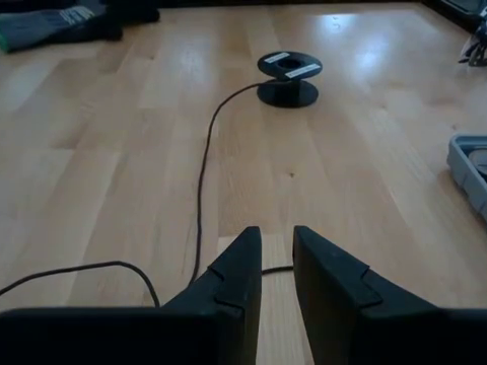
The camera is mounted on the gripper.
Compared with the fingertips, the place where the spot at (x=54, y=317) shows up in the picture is lower.
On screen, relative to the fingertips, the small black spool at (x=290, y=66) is higher.
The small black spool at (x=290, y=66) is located 0.282 m from the end effector's fingertips.
